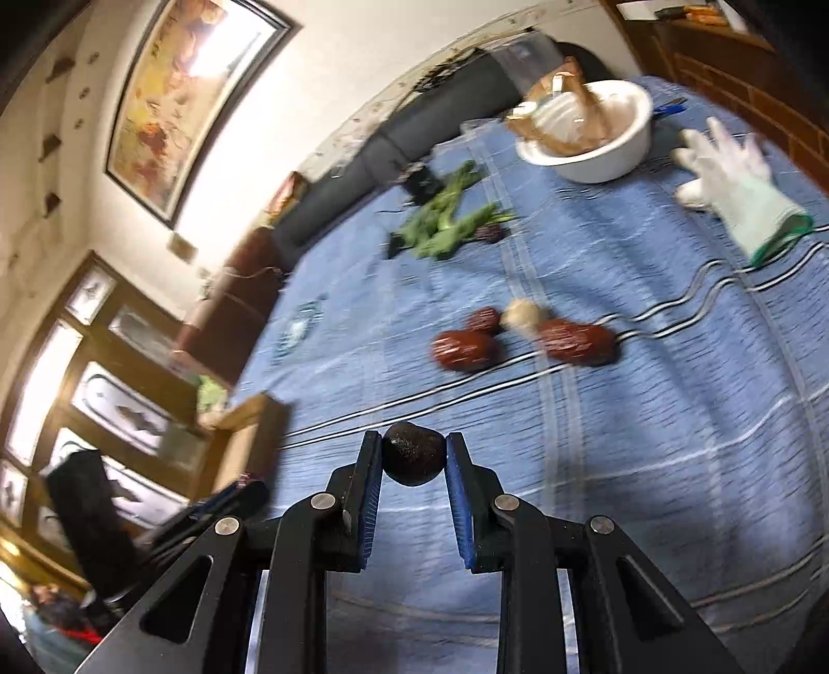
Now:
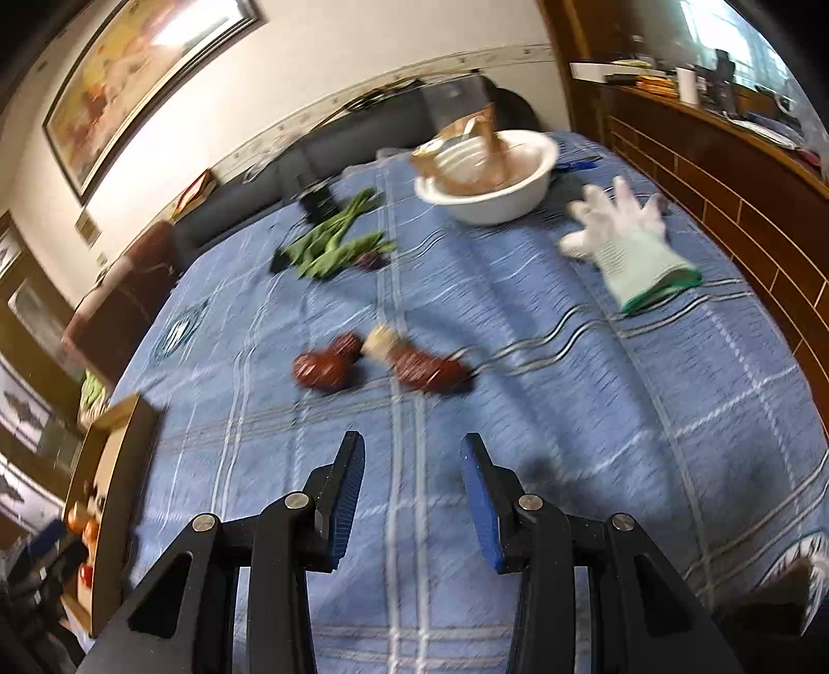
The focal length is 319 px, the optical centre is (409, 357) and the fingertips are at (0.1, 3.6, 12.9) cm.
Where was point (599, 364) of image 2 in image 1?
[740, 324]
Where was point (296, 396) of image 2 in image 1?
[436, 378]
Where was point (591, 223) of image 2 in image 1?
[702, 171]
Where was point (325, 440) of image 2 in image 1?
[472, 421]
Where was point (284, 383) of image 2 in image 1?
[421, 367]
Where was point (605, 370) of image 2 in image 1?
[746, 330]
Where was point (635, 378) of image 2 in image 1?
[772, 338]
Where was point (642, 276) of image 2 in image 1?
[762, 224]
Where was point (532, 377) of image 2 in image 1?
[676, 341]
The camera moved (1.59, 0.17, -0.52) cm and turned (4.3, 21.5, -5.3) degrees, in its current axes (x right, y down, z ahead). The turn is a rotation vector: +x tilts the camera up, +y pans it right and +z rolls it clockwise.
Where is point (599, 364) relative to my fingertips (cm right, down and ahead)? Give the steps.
In image 1: (740, 324)
Lens distortion: too large to triangulate
Depth by eye: about 14.7 cm
Right of the camera: about 10.0 cm
Down from the camera: about 0.4 cm
From the fingertips = (right, down, depth) - fingertips = (10.0, 0.4, 14.7) - (0.1, 3.6, 12.9) = (9.9, -3.2, 1.8) cm
Would the fingertips close on that exact spot? no
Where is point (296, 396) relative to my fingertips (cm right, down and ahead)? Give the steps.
In image 1: (436, 378)
Lens distortion: too large to triangulate
Depth by eye: about 23.3 cm
Right of the camera: about -8.7 cm
Down from the camera: about 3.0 cm
From the fingertips = (right, down, depth) - fingertips = (-8.7, 3.0, 23.3) - (0.1, 3.6, 12.9) = (-8.8, -0.6, 10.4) cm
Would the fingertips close on that exact spot? no
